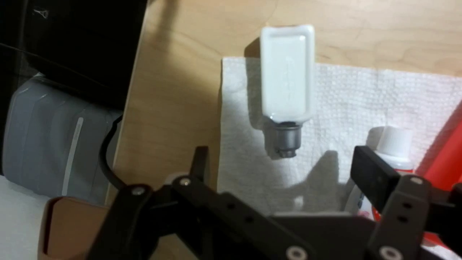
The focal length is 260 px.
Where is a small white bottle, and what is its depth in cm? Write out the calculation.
Position in the image: (287, 74)
Edges: (285, 158), (287, 27)
Size in the image = √((287 − 285)² + (158 − 27)²) = 131 px
Actual size ≈ 7.9 cm
Distance = focal length × actual size ÷ size in the image = 260 × 7.9 ÷ 131 = 15.7 cm
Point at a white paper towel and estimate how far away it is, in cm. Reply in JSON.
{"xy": [361, 94], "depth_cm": 17.4}
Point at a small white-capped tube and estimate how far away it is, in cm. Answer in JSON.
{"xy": [395, 144], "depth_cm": 16.3}
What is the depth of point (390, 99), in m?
0.172
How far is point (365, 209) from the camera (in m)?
0.179
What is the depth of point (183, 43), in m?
0.178
